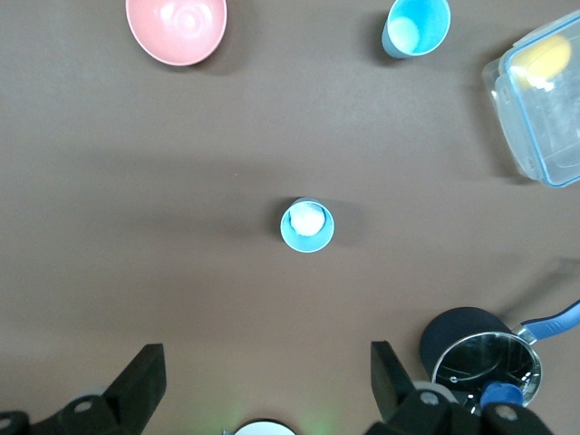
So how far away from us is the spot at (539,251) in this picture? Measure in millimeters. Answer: 581 mm
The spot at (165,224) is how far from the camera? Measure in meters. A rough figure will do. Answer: 0.59 m
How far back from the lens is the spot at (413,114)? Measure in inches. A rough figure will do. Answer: 21 in
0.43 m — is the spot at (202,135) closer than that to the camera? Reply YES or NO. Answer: NO
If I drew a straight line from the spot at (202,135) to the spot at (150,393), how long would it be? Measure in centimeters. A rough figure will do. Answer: 47 cm
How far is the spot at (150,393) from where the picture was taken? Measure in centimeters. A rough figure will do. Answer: 13 cm
